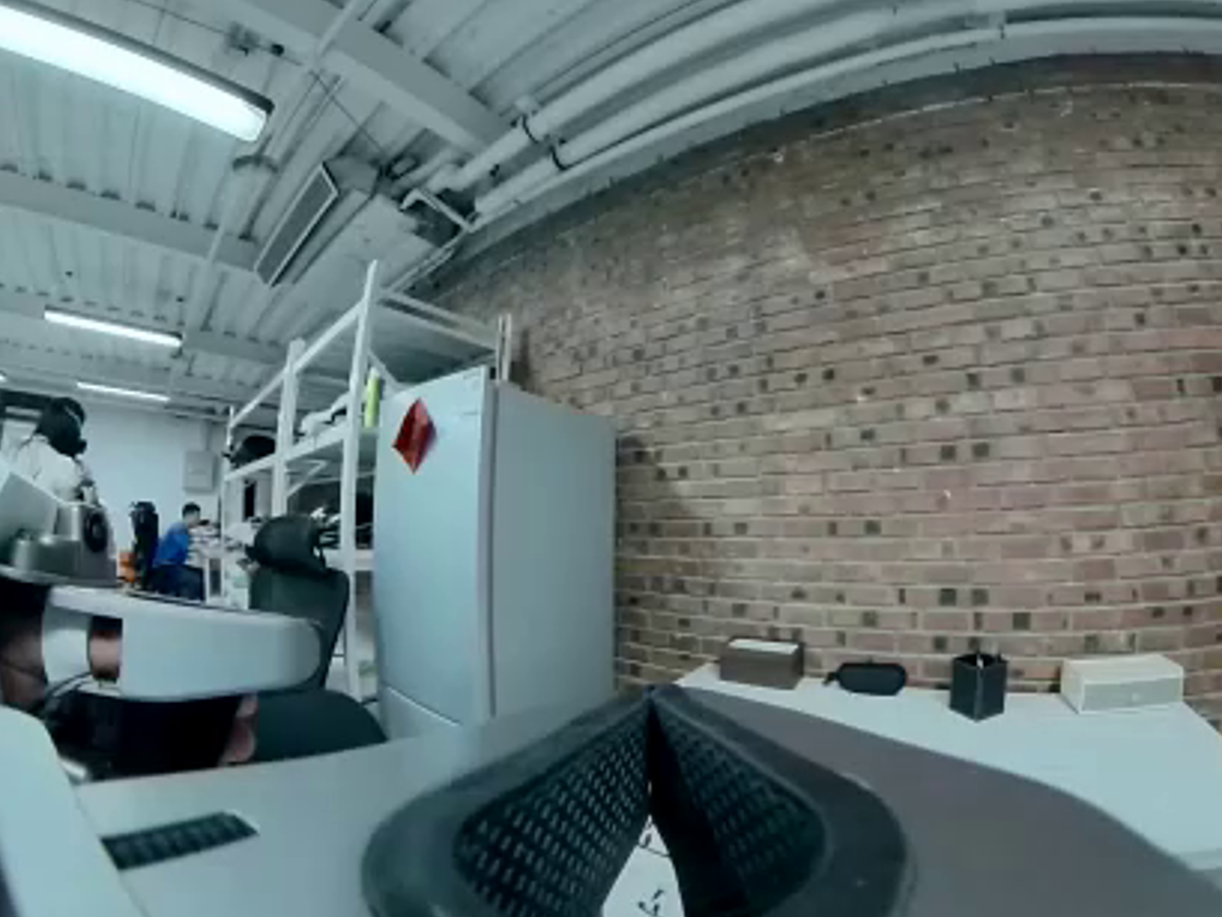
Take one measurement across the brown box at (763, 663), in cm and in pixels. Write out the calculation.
Real span ≈ 20.4 cm
Edges: (721, 659), (802, 667)
Apparent span = √((802 − 721)² + (667 − 659)²) = 81 px
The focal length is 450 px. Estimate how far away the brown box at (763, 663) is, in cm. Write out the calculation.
Distance = focal length × real span / apparent span = 450 × 20.4 / 81 = 113.3 cm
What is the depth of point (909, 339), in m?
1.073
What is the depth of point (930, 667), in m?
0.960
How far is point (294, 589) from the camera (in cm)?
110.7
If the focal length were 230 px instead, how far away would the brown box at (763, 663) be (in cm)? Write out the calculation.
Distance = focal length × real span / apparent span = 230 × 20.4 / 81 = 57.9 cm
